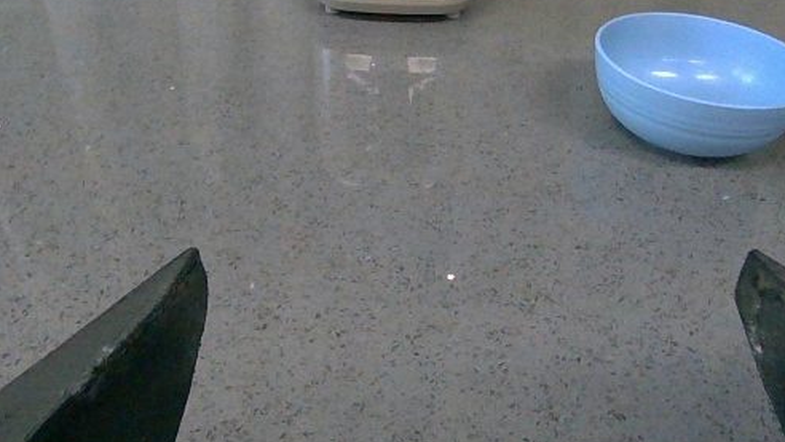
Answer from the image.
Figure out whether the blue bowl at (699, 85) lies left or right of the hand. right
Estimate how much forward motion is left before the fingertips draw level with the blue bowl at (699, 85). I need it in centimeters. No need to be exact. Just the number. 35
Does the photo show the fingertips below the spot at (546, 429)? no
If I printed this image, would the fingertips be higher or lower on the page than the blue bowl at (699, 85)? lower
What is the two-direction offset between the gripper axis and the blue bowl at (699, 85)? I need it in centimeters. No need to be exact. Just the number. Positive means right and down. 21, 13
